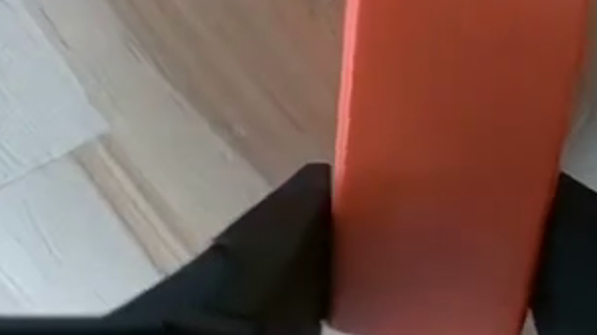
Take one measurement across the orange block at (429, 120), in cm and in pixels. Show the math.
Physical size ≈ 3.0 cm
Edges: (339, 112), (567, 133)
Size in the image = sqrt((567 - 339)^2 + (133 - 112)^2) = 229 px
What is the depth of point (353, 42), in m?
0.080
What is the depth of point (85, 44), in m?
0.115
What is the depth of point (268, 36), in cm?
11.3
